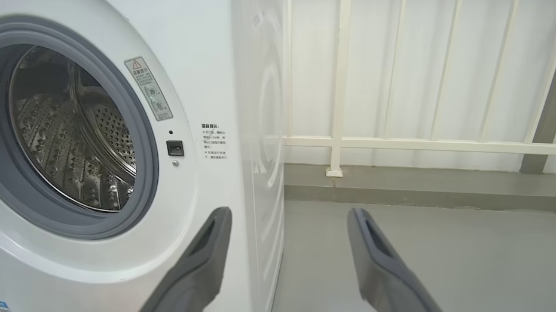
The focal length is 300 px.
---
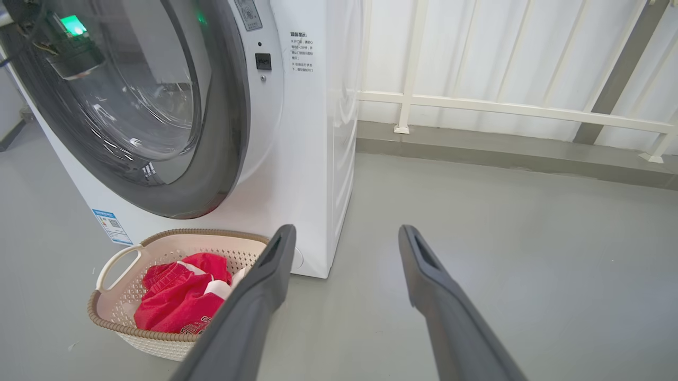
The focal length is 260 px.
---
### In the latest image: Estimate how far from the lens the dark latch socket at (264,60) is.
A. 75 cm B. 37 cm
B

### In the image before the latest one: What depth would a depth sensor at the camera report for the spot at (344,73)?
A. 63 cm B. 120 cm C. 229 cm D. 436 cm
B

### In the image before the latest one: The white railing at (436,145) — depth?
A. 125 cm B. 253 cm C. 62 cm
A

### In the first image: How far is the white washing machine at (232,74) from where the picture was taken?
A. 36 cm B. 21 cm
A

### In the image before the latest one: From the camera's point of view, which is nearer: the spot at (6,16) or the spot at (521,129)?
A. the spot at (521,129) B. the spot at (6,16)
B

